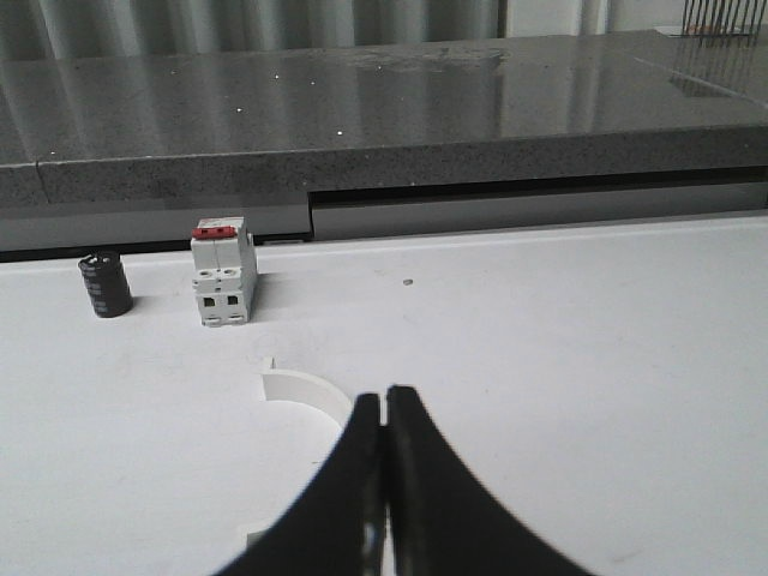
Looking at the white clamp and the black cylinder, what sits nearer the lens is the white clamp.
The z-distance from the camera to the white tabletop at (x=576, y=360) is forty-one centimetres.
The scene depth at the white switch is forty-five centimetres.
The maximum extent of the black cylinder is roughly five centimetres.
